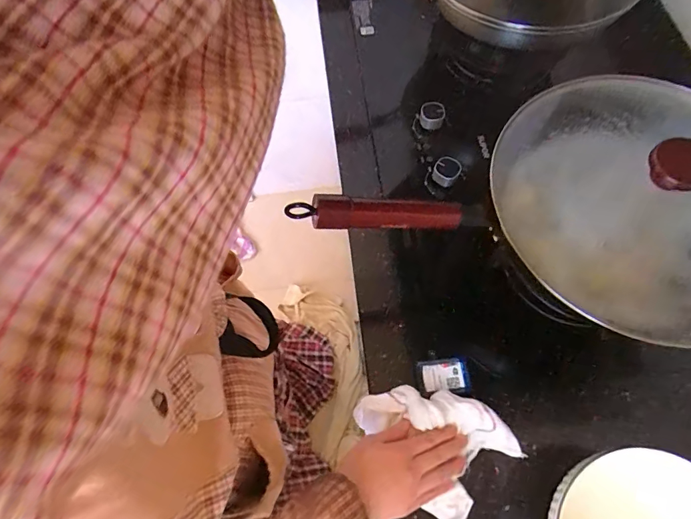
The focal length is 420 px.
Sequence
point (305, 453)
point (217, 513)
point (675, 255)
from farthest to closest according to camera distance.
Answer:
1. point (305, 453)
2. point (675, 255)
3. point (217, 513)

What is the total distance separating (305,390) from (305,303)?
270mm

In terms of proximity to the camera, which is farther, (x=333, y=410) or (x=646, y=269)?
(x=333, y=410)

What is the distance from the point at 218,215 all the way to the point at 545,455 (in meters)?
0.554

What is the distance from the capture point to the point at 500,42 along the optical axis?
59.5 cm

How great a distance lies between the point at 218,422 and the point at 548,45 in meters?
0.733

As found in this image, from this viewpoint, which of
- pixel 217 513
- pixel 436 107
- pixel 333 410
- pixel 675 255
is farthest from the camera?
pixel 333 410

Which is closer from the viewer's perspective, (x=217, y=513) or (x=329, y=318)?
(x=217, y=513)

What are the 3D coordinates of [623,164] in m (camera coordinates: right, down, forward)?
(0.351, -0.120, 0.529)

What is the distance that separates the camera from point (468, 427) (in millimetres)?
517

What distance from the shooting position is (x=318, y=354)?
124.9 cm

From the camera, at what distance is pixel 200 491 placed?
0.837 ft

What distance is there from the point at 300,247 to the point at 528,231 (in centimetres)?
96.6

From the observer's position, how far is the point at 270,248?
1.435 meters

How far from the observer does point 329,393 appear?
1.241m

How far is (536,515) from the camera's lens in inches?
19.17

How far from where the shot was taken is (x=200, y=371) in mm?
285

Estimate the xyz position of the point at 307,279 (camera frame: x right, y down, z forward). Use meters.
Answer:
(-0.127, 0.066, 1.406)

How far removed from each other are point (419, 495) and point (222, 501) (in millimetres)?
280

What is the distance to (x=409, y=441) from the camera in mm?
488

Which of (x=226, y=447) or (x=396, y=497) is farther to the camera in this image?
(x=396, y=497)

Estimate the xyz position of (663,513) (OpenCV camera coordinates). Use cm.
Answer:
(32.1, 25.7, 42.3)

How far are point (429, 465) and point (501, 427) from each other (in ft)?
0.358
